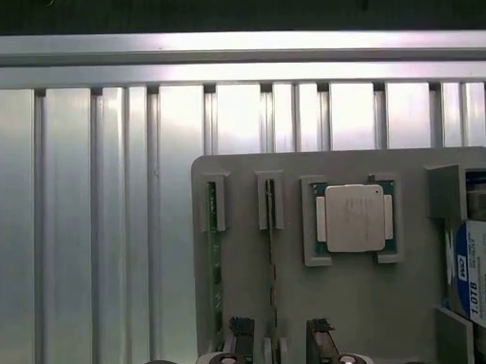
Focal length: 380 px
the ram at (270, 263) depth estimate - 24 centimeters
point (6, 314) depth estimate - 26 centimeters
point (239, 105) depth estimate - 26 centimeters
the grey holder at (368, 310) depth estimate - 24 centimeters
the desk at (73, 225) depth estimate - 26 centimeters
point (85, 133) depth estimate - 27 centimeters
